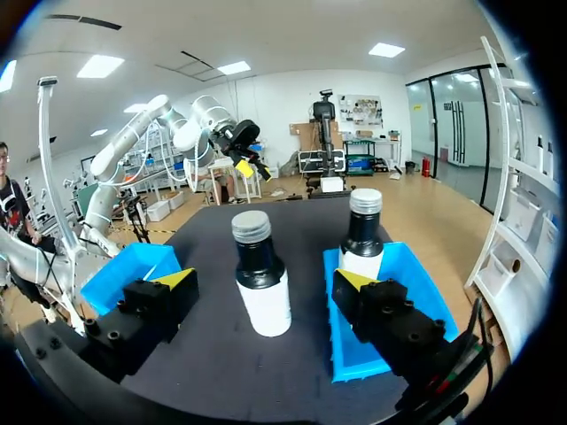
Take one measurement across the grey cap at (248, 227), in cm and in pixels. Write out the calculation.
Physical size ≈ 3.9 cm
Endpoints: (232, 227), (270, 227)
Size in the image = 270 - 232 = 38 px
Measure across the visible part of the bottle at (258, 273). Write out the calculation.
Physical size ≈ 6.0 cm
Endpoints: (235, 278), (285, 269)
Size in the image = sqrt((285 - 235)^2 + (278 - 269)^2) = 51 px
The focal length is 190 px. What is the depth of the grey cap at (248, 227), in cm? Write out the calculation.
Depth = focal length * physical size / size in the image = 190 * 3.9 / 38 = 19.5 cm
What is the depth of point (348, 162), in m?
3.72
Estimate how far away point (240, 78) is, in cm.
363.0
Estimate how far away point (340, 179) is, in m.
2.45
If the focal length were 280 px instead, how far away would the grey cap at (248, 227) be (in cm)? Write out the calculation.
Depth = focal length * physical size / size in the image = 280 * 3.9 / 38 = 28.7 cm
